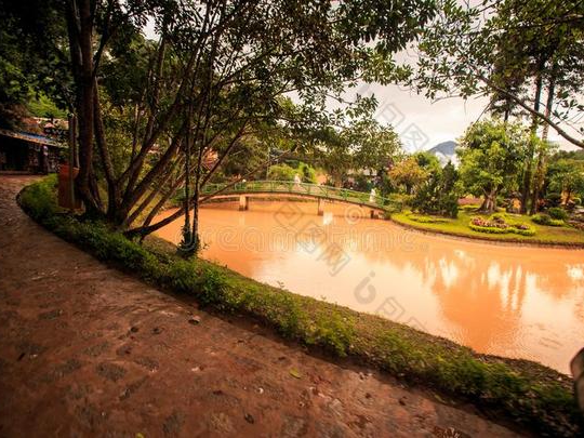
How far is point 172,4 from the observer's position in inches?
184

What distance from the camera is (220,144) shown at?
9.42 meters

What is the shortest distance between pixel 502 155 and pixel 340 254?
17.2 meters

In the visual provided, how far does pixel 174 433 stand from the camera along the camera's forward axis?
83.5 inches

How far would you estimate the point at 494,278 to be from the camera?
11.5m

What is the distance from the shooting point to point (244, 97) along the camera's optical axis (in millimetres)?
5575

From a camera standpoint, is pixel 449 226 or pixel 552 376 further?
pixel 449 226

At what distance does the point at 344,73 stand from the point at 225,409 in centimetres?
567

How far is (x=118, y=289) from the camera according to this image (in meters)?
4.30

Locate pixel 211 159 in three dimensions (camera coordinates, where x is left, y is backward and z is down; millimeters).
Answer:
(5867, -21368, -4358)

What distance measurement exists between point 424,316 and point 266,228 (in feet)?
40.2

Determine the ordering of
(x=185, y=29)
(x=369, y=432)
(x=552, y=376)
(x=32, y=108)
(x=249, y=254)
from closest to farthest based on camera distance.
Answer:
(x=369, y=432), (x=552, y=376), (x=185, y=29), (x=249, y=254), (x=32, y=108)

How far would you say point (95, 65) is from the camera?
17.1 feet

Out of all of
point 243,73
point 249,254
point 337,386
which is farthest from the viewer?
point 249,254

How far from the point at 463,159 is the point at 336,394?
86.1 ft

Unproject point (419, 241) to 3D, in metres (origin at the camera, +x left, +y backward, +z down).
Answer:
(-7.61, -17.07, 1.36)

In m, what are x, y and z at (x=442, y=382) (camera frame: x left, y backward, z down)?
(-1.59, -2.99, 1.71)

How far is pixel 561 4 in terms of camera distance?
358cm

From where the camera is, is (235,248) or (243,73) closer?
(243,73)

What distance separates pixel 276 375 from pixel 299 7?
4.99 metres

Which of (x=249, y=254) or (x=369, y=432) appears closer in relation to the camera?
(x=369, y=432)

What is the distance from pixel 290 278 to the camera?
10058 mm

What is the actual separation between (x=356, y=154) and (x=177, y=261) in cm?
495
